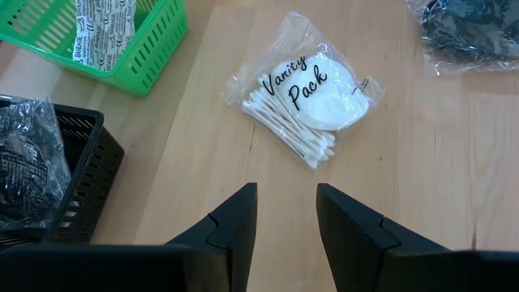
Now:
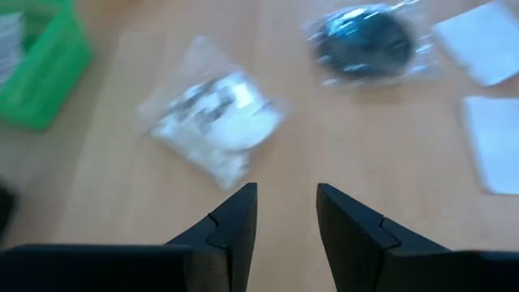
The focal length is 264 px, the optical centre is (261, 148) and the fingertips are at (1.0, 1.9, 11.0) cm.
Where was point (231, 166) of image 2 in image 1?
[318, 147]
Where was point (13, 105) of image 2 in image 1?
[124, 74]
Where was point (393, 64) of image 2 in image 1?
[514, 47]
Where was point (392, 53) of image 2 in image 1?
[513, 33]
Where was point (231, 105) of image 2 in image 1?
[323, 84]
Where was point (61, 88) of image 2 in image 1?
[161, 59]
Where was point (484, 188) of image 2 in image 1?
out of view
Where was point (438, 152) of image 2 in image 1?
out of view
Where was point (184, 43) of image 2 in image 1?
[276, 18]
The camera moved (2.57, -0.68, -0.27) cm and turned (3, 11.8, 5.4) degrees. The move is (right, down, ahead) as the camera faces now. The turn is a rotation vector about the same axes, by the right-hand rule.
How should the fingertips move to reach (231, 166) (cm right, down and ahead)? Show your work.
In image 1: (318, 147)
Lens distortion: small
Without the rotation = (318, 147) rotated by (-3, -11.8, -5.4) degrees = (263, 158)
Shift in x = 263 - 231 = 32 px
Pixels from centre = 263 - 261 = 2 px
Depth = (focal length * move right - pixels from centre * move ahead) / shift = (264 * 2.57 - 2 * (-0.27)) / 32 = (678.48 - (-0.54)) / 32 = 679.02 / 32 = 21.2 cm
Right of the camera = (x - centre x) * depth / focal length = (231 - 261) * 21.2 / 264 = -2.4 cm
Down from the camera = (y - centre y) * depth / focal length = (166 - 148) * 21.2 / 264 = 1.4 cm
Offset = (right, down, depth) - fingertips = (-2.4, 1.4, 21.2) - (1.0, 1.9, 11.0) = (-3.4, -0.5, 10.2) cm
Between the fingers? no
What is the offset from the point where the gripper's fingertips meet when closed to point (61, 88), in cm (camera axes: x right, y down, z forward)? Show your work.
In image 1: (161, 59)
Lens distortion: small, but there's too little parallax to triangulate reliably
Depth ~ 22.3 cm
Right of the camera ~ -17.2 cm
Down from the camera ~ -5.2 cm
Offset = (right, down, depth) - fingertips = (-17.2, -5.2, 22.3) - (1.0, 1.9, 11.0) = (-18.2, -7.1, 11.3) cm
Between the fingers? no
